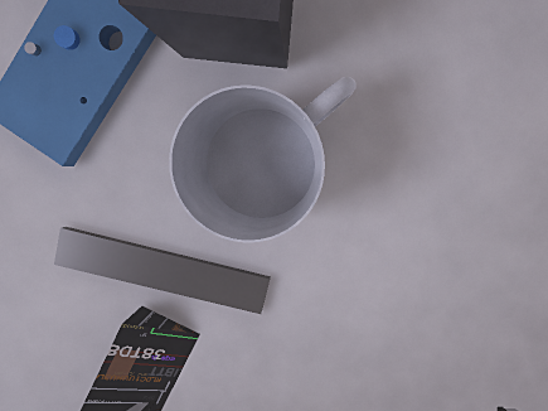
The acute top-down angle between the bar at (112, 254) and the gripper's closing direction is 14 degrees.
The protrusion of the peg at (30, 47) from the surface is 0.6 cm.
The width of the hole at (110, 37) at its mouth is 1.5 cm.
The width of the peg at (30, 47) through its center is 0.7 cm.
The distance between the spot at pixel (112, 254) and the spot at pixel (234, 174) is 10.2 cm.
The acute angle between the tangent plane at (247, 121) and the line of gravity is 90 degrees.
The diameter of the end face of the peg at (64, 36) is 1.3 cm.
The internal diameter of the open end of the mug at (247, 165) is 7.9 cm.
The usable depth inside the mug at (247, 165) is 8.1 cm.
